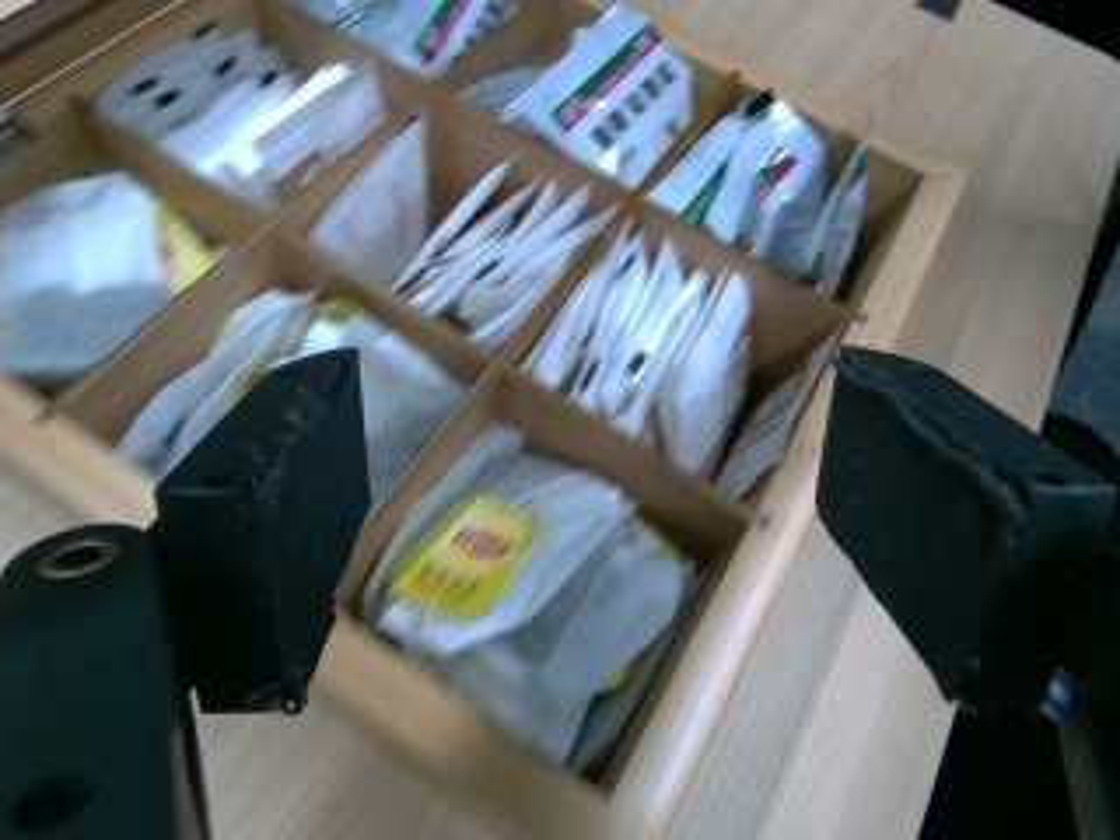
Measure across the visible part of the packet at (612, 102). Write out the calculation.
True span ≈ 4.2 cm
Edge pixels: (567, 58), (664, 154)
Apparent span = √((664 − 567)² + (154 − 58)²) = 136 px
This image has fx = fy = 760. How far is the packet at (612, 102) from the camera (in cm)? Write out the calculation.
Distance = focal length × true span ÷ apparent span = 760 × 4.2 ÷ 136 = 23.5 cm
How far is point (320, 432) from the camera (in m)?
0.089
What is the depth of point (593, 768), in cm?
16.2
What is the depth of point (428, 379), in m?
0.182
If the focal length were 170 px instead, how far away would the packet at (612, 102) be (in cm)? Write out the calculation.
Distance = focal length × true span ÷ apparent span = 170 × 4.2 ÷ 136 = 5.2 cm
